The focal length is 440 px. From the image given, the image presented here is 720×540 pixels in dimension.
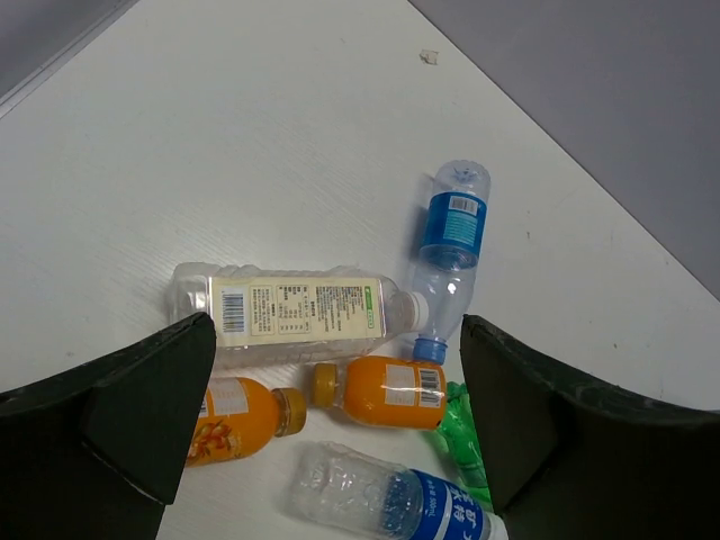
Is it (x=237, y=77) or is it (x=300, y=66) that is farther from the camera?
(x=300, y=66)

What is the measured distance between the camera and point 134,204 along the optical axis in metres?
0.38

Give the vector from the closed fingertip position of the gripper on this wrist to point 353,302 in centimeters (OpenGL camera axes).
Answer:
(0.7, -0.6, -21.5)

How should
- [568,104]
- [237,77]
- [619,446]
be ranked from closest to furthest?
[619,446] < [237,77] < [568,104]

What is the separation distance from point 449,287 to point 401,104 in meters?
0.24

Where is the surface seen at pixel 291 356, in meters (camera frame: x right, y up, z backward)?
(-0.048, -0.066, -0.358)

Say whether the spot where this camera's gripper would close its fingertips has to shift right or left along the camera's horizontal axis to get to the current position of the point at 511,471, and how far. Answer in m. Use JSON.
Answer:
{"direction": "right", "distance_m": 0.042}

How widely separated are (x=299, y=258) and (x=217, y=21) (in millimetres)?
260

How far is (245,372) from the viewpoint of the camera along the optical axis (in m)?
0.40

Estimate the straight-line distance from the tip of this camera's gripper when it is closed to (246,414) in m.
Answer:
0.21

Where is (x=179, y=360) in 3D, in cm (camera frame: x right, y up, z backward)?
(-4.7, -2.3, -11.9)

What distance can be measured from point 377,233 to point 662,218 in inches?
19.06

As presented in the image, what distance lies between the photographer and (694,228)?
65.6 cm

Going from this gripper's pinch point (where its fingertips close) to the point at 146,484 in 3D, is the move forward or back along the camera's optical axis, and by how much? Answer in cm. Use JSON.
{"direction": "back", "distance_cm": 4.8}

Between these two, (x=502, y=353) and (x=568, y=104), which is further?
(x=568, y=104)

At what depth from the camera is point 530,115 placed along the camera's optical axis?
630 millimetres

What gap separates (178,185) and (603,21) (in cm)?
49.7

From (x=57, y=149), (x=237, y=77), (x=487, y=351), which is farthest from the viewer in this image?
(x=237, y=77)

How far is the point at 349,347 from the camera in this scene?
1.190 feet

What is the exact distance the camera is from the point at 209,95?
0.43 metres

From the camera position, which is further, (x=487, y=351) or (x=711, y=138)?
(x=711, y=138)

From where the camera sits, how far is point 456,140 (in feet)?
1.84

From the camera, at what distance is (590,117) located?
1.942ft

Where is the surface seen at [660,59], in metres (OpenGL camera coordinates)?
(0.353, 0.245, -0.498)

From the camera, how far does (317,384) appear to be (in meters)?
0.38

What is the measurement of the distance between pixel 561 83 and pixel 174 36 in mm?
471

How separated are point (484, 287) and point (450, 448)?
0.19 meters
